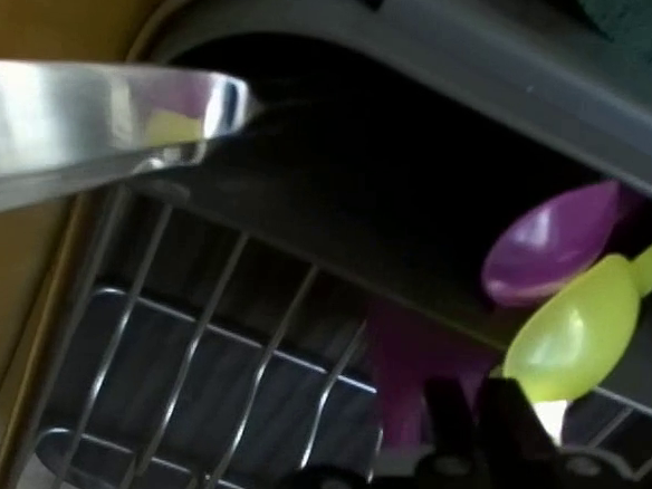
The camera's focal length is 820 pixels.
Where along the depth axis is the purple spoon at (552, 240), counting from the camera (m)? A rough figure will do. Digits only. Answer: 0.18
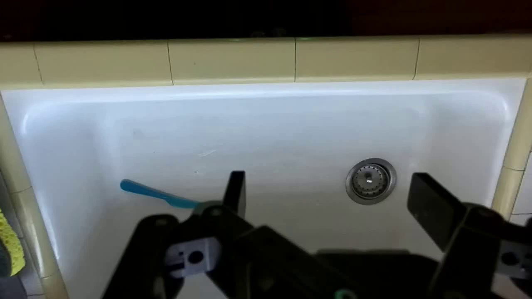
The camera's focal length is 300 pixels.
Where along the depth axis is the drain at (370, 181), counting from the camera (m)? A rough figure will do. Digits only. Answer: 0.66
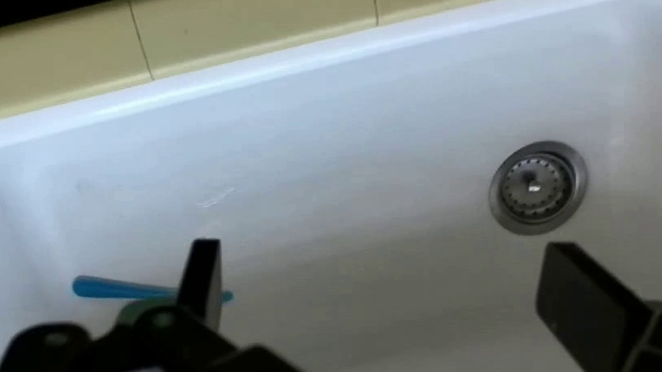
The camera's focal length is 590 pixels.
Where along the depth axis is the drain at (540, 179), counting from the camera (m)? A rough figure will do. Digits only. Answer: 0.66
